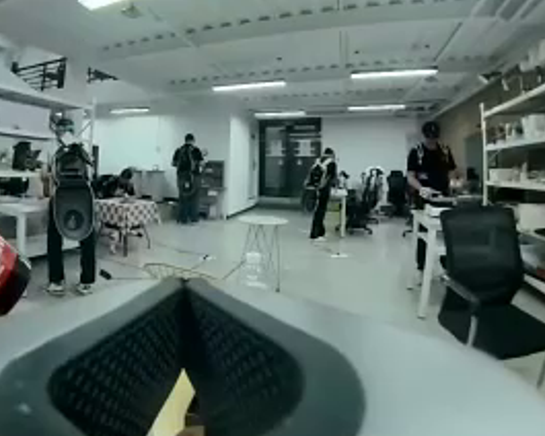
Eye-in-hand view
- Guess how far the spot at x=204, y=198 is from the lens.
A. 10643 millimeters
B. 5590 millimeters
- B
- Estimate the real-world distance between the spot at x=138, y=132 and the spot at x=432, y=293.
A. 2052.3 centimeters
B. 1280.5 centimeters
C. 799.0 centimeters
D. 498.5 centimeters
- D
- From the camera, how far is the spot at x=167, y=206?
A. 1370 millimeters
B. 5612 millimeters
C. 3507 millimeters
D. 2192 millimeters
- B
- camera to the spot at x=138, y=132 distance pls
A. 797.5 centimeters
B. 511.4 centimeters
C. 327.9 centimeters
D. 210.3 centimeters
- B
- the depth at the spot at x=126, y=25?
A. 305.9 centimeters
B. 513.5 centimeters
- A
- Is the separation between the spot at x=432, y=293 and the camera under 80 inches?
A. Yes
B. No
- B
